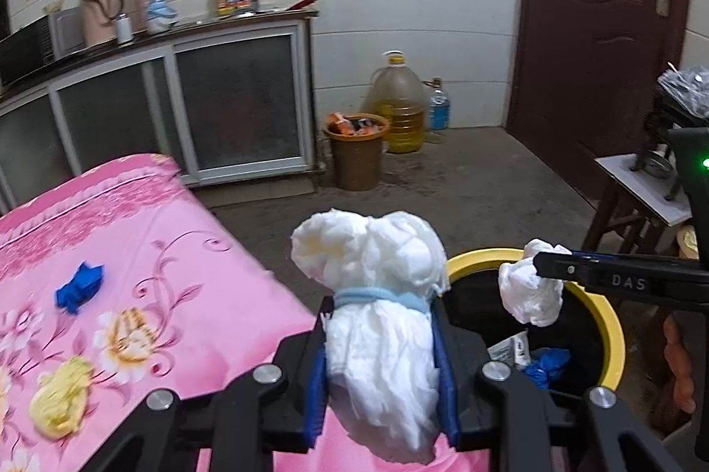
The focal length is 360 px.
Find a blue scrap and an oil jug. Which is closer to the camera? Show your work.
Blue scrap: pixel (80, 287), depth ≈ 30.1 cm
Oil jug: pixel (398, 104), depth ≈ 169.4 cm
Depths: 30.1 < 169.4
Closer: blue scrap
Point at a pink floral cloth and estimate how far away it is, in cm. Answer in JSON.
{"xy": [176, 276], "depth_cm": 36.6}
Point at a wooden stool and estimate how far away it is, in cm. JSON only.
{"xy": [636, 200], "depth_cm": 74.6}
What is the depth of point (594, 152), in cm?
138.3
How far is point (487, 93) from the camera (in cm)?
198.5
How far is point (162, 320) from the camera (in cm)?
31.5
